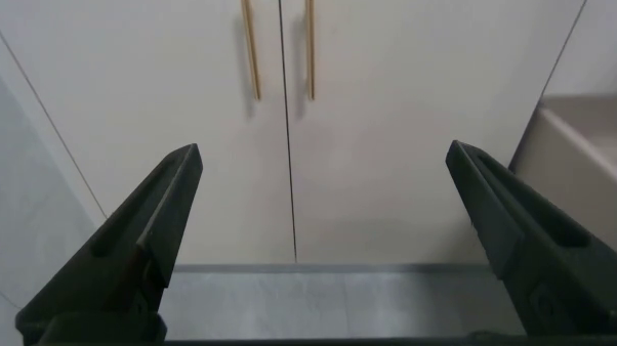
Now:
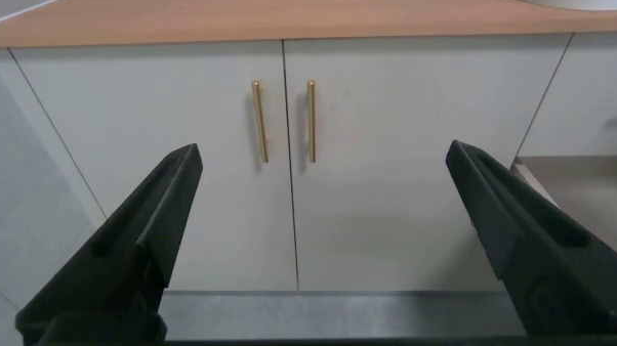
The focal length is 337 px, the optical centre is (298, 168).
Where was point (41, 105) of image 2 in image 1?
[1, 31]
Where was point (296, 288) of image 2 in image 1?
[294, 260]
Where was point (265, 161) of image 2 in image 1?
[259, 101]
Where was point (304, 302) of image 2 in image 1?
[303, 279]
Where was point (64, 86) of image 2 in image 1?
[25, 5]
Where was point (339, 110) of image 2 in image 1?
[341, 35]
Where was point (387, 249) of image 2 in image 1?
[394, 213]
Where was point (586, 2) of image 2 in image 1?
out of view
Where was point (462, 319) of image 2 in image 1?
[474, 295]
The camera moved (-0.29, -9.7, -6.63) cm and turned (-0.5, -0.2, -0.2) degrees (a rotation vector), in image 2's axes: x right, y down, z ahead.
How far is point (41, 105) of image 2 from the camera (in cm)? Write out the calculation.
Match in image 1: (1, 31)
Lens distortion: small
Without the rotation = (1, 31) rotated by (0.5, 0.2, 0.2) degrees = (3, 27)
Parallax in y = 27 - 105 = -78 px
Pixels from centre = 27 - 168 = -141 px
Depth = (focal length * move down - pixels from centre * move ahead) / parallax = (337 * (-9.7) - (-141) * (-6.63)) / (-78) = (-3268.9 - 934.83) / (-78) = -4203.73 / (-78) = 53.9 cm
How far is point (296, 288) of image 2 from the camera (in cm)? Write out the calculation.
Match in image 1: (294, 260)
Lens distortion: small
Without the rotation = (294, 260) rotated by (0.5, 0.2, 0.2) degrees = (295, 257)
Parallax in y = 257 - 288 = -31 px
Pixels from centre = 257 - 168 = 89 px
Depth = (focal length * move down - pixels from centre * move ahead) / parallax = (337 * (-9.7) - 89 * (-6.63)) / (-31) = (-3268.9 - (-590.07)) / (-31) = -2678.83 / (-31) = 86.4 cm
